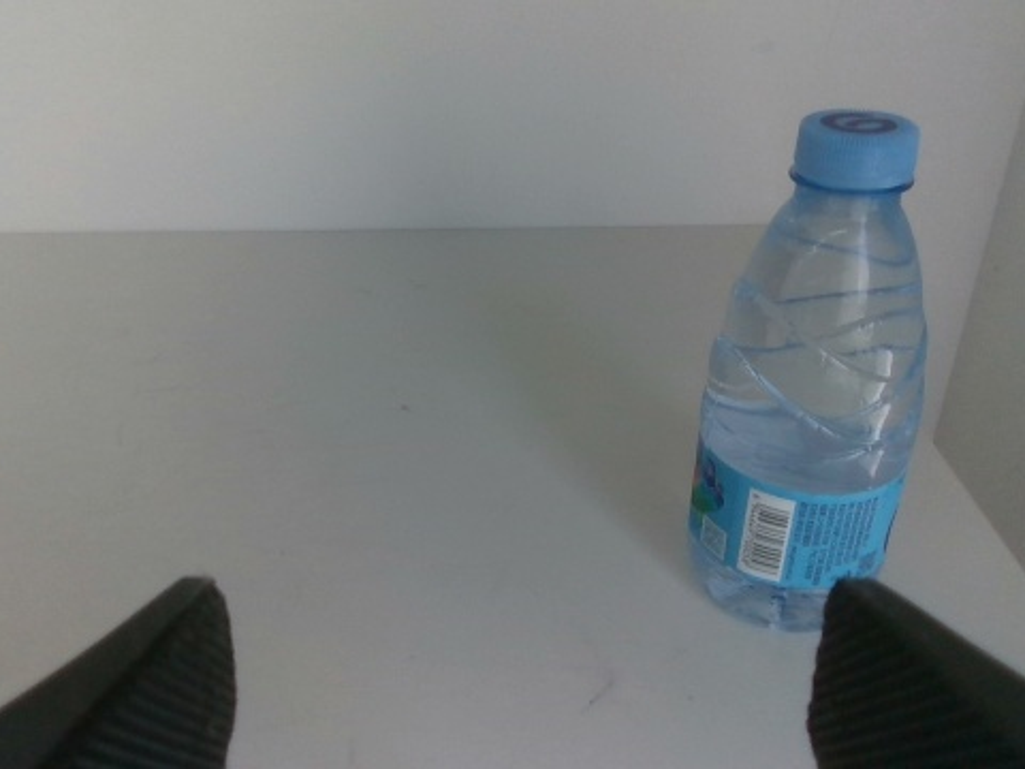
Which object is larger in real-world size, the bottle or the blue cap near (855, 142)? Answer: bottle
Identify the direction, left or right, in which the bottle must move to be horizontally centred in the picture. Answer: left
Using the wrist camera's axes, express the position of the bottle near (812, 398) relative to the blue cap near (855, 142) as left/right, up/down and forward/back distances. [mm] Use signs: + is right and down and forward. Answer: (-1, 65, 28)
